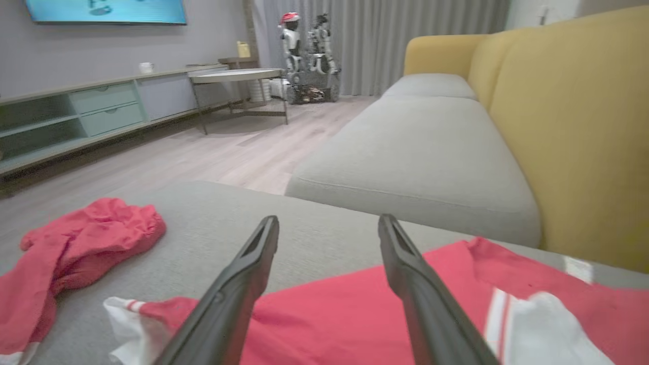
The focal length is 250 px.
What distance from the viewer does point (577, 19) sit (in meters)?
0.61

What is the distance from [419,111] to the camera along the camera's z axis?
38.54 inches

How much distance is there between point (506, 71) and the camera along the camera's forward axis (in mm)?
1026

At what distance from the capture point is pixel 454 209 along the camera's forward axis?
18.94 inches

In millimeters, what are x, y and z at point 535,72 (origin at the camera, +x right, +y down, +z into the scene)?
(605, -374, 690)

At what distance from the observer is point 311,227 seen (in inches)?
14.25

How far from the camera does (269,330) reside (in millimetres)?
215

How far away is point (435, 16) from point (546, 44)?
281.9 centimetres

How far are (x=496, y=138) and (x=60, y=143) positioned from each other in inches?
97.70

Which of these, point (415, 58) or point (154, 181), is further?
point (415, 58)

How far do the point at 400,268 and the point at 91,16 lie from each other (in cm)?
261.3

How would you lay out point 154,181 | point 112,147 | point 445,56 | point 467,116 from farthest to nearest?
point 445,56
point 112,147
point 154,181
point 467,116

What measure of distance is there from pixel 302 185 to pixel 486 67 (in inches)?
57.22

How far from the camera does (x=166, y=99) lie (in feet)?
6.78

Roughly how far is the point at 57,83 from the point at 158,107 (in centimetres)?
62.0

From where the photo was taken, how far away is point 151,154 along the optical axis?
1.80m

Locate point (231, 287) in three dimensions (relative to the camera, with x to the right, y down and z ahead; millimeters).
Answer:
(-27, 25, 73)

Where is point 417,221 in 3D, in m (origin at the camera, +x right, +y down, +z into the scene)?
(0.186, 0.038, 0.504)

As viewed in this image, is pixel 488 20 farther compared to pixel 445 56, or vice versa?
pixel 488 20

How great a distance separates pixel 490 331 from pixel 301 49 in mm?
3798

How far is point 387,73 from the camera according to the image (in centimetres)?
329.0

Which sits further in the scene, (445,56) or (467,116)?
(445,56)

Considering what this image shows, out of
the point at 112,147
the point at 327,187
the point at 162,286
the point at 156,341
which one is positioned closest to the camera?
the point at 156,341
